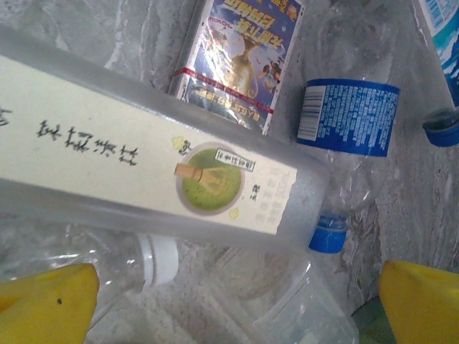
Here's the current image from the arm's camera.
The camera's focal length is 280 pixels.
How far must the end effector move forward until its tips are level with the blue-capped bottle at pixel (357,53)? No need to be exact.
~17 cm

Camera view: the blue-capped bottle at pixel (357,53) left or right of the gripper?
right

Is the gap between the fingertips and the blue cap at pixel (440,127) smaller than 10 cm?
nope

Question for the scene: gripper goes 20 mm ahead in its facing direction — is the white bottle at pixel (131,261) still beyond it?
yep

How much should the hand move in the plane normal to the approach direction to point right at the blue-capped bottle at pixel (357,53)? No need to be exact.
right: 10 cm, up: 6 cm

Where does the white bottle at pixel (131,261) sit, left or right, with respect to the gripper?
left

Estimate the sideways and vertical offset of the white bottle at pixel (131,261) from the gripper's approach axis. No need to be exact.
left: 6 cm, down: 4 cm

